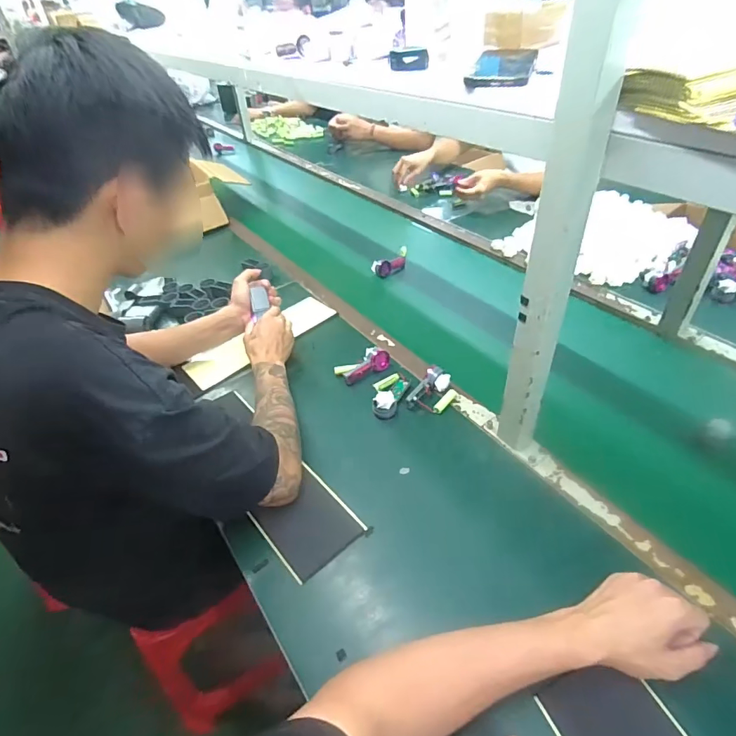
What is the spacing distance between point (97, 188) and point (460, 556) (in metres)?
0.626

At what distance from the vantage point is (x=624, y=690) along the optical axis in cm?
44.2

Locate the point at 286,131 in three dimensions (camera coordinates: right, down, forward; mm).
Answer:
(-395, -1151, 2222)

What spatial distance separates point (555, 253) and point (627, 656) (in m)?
0.406

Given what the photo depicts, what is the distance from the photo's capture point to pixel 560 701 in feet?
1.500

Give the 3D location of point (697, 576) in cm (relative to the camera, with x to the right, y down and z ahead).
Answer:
(38.6, 24.5, 53.6)

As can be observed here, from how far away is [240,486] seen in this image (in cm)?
64.7

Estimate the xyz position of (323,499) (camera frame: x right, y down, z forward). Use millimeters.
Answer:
(-64, 188, 651)

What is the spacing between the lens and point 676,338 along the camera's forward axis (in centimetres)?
86.2

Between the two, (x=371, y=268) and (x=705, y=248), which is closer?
(x=705, y=248)

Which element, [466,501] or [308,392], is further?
[308,392]

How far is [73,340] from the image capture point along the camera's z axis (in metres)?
0.471

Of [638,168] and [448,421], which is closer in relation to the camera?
[638,168]

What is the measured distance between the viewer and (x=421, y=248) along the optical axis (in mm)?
1241

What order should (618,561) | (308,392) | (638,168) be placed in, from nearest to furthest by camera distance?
(638,168)
(618,561)
(308,392)

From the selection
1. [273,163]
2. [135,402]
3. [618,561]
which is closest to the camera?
[135,402]

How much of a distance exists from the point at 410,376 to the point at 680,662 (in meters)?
0.518

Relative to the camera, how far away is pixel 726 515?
2.488ft

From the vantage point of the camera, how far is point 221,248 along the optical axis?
140.3cm

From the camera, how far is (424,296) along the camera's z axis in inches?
42.50

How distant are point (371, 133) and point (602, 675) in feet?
6.586

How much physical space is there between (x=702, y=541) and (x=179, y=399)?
90.0 cm

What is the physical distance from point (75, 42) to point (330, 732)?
64.1 centimetres
